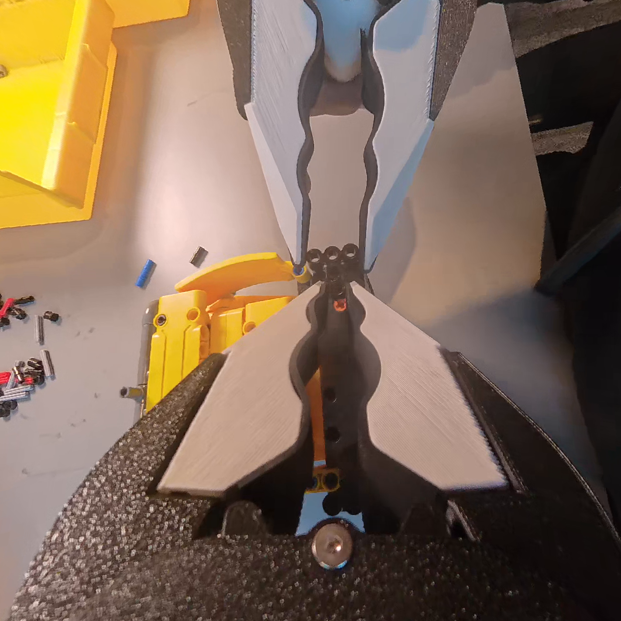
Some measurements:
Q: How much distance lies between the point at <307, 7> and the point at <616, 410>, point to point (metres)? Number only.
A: 0.235
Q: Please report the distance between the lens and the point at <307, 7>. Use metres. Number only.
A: 0.134
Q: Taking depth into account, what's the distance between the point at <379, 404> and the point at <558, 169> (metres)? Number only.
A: 0.303
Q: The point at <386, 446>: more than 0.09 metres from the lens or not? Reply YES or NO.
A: NO
